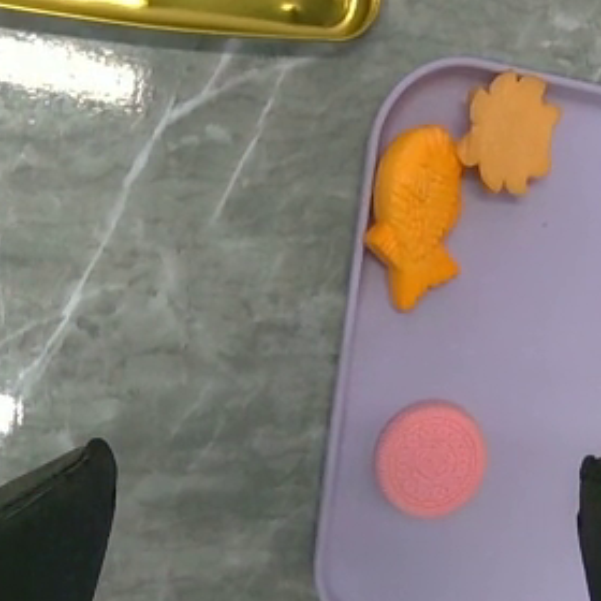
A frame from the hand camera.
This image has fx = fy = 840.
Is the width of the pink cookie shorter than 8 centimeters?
yep
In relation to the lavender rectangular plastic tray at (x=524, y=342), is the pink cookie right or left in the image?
left
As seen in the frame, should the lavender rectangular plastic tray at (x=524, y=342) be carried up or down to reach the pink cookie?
down
